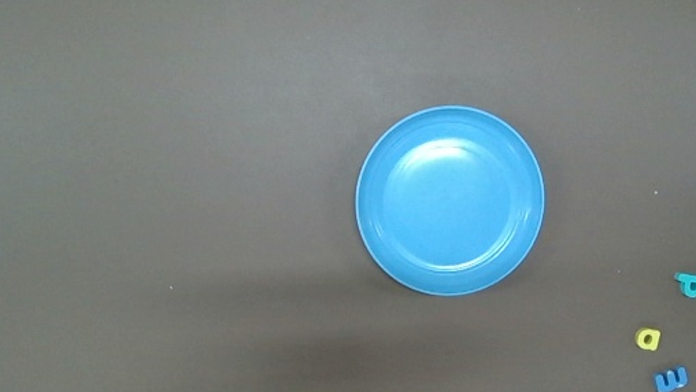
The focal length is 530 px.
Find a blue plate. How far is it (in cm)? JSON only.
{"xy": [448, 188], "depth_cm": 56.6}
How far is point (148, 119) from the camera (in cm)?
54.9
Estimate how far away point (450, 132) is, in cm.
55.3
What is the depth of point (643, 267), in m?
0.596
